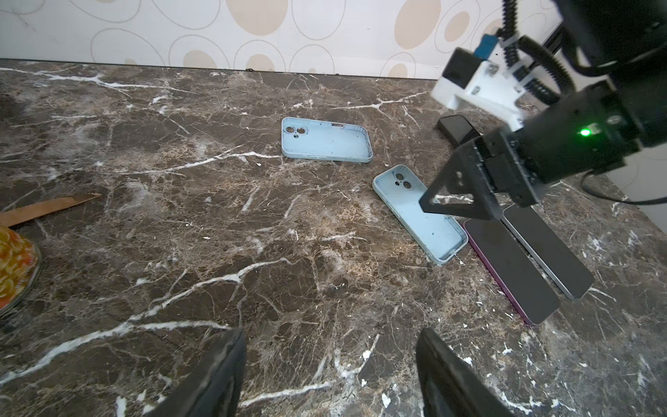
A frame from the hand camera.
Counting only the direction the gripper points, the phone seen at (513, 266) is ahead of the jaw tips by 197 millimeters.
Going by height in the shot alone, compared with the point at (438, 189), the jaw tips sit lower.
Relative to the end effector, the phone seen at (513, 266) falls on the right.
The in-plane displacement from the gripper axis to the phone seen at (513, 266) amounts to 263 millimeters right and 131 millimeters down.
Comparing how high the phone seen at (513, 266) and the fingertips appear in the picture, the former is higher.
